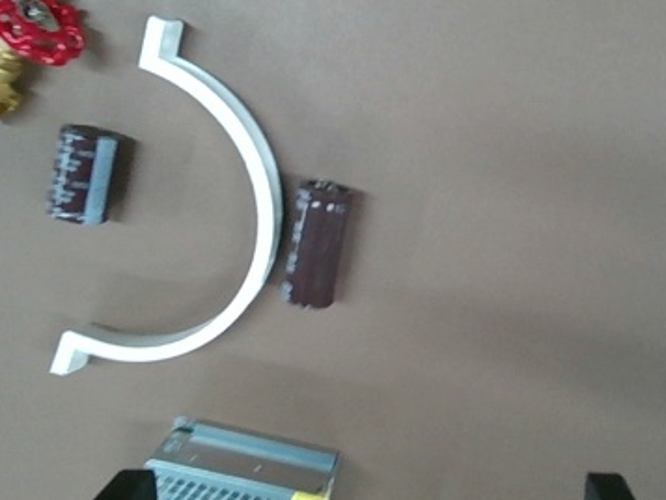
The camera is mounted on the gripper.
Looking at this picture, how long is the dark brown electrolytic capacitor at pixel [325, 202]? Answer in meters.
0.064 m
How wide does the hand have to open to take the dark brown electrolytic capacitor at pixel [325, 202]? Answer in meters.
0.025 m
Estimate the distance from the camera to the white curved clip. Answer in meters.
0.349 m
